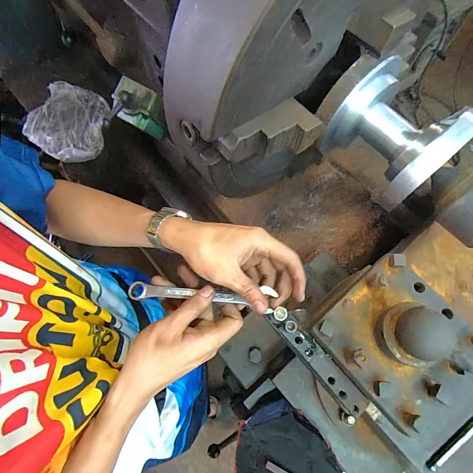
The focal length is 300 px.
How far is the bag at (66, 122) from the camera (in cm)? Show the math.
Opposite edges: (29, 111), (103, 148)
True size across the line of sight ~ 21.7 cm
Size in pixels = sqrt((103 - 29)**2 + (148 - 111)**2) = 83 px
Depth = focal length * true size / size in pixels = 300 * 21.7 / 83 = 78.4 cm
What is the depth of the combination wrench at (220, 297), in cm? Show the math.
Opposite edges: (128, 291), (277, 296)
True size across the line of sight ~ 16.2 cm
Size in pixels = sqrt((277 - 128)**2 + (296 - 291)**2) = 149 px
Depth = focal length * true size / size in pixels = 300 * 16.2 / 149 = 32.6 cm
